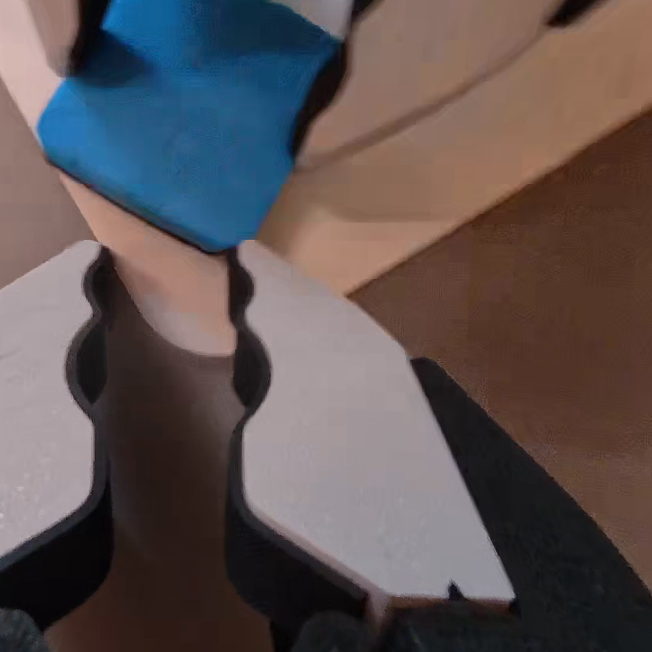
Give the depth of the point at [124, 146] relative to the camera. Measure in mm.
Estimated at 117 millimetres.
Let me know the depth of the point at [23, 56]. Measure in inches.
Depth: 5.1 inches.
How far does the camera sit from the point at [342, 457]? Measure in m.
Maybe 0.082 metres.
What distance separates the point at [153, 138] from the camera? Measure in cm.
Roughly 11.9 centimetres.
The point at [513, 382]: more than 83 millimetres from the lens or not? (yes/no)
yes
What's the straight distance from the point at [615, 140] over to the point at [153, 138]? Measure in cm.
Estimated: 12.0 centimetres.
